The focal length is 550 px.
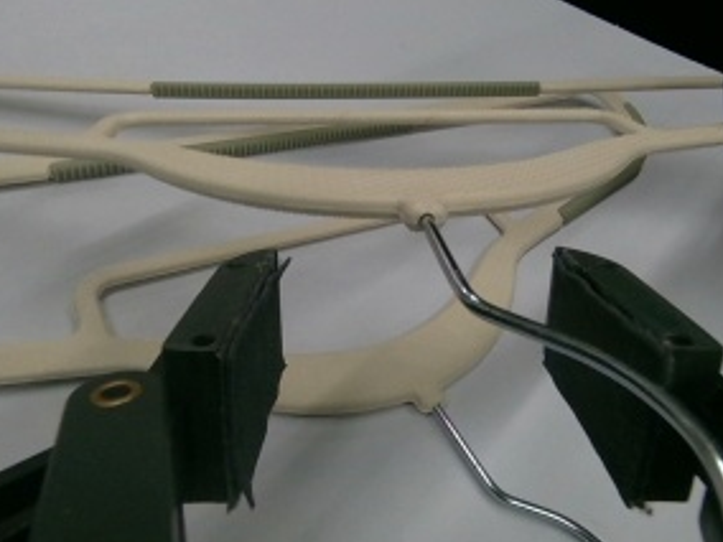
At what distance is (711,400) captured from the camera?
71 millimetres

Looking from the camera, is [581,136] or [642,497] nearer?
[642,497]

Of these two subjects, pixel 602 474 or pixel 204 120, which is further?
pixel 204 120

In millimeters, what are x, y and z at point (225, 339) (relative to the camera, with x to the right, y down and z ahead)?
(-18, 9, 72)

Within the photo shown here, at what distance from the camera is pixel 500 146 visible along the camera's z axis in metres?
0.258

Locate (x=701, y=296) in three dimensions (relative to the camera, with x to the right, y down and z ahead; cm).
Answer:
(13.0, 1.0, 21.1)

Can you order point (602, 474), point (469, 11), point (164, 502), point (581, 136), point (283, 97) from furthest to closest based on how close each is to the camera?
point (469, 11) > point (581, 136) > point (283, 97) > point (602, 474) > point (164, 502)

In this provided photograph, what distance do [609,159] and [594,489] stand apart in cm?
8.6

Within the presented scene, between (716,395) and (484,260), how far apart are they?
0.127 m

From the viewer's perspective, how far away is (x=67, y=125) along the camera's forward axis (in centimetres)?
20.2

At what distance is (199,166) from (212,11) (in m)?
0.227

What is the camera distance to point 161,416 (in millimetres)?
64

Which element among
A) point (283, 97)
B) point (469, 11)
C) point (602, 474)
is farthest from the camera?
point (469, 11)

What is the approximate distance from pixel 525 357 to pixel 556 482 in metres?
0.039

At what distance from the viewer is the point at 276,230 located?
18.7cm

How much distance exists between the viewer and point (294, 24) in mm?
305

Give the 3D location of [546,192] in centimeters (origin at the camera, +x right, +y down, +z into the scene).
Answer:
(4.4, -1.9, 13.1)

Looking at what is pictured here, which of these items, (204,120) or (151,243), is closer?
(151,243)

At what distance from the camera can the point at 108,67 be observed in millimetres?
235

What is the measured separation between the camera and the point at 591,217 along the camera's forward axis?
0.760 ft

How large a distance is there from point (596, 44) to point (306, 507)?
382mm

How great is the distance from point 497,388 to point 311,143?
123mm

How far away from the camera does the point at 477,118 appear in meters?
0.264
